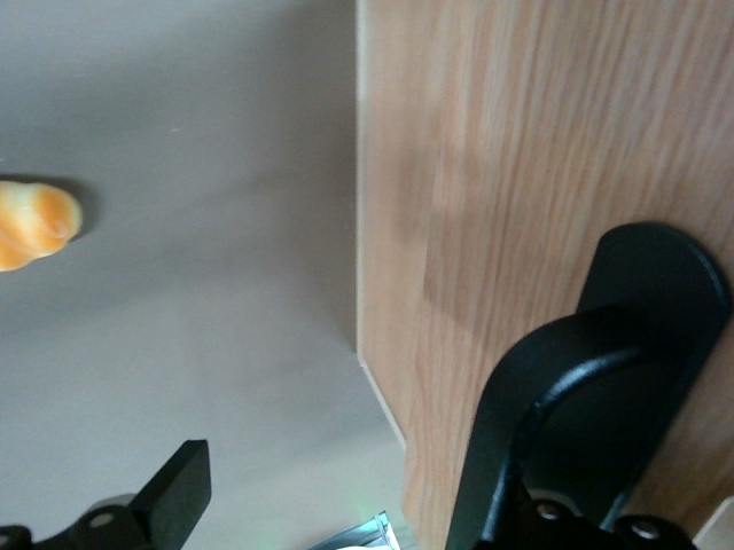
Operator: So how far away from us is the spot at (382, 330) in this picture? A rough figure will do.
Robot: It's roughly 35 centimetres from the lens.
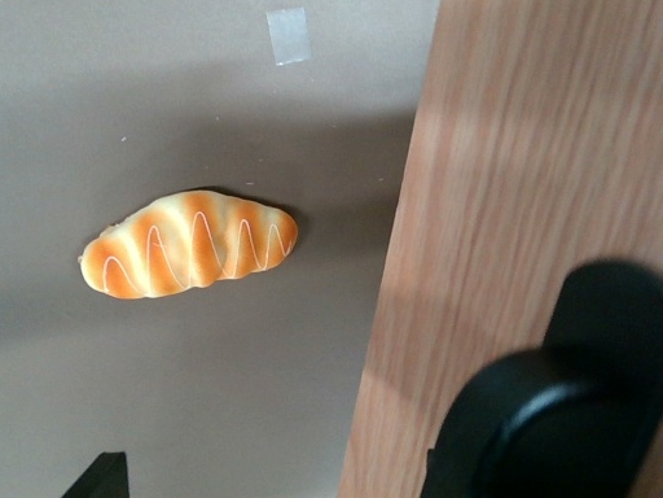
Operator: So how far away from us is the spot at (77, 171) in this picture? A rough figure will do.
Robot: It's roughly 30 centimetres from the lens.
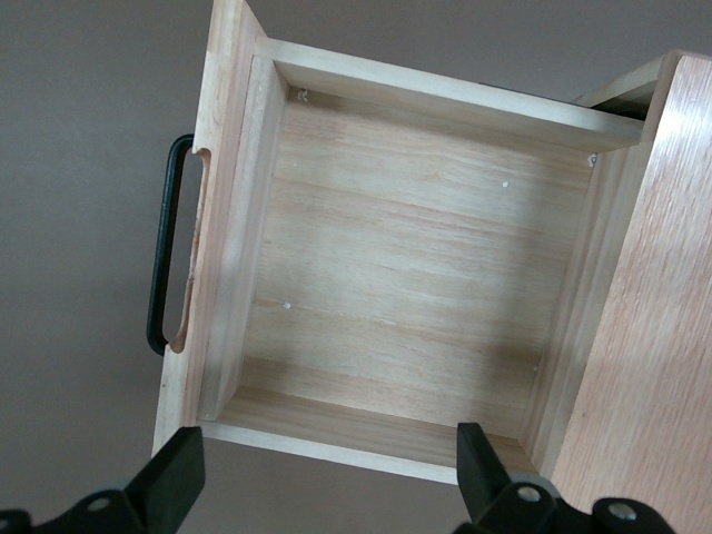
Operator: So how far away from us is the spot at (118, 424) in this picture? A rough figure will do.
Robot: It's roughly 62 centimetres from the lens.
